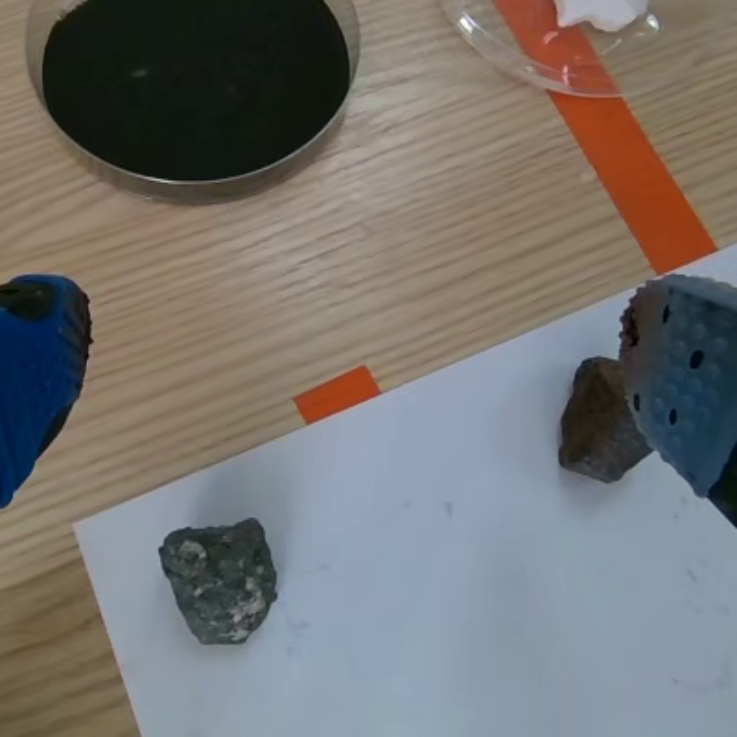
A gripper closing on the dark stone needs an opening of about two centimetres.
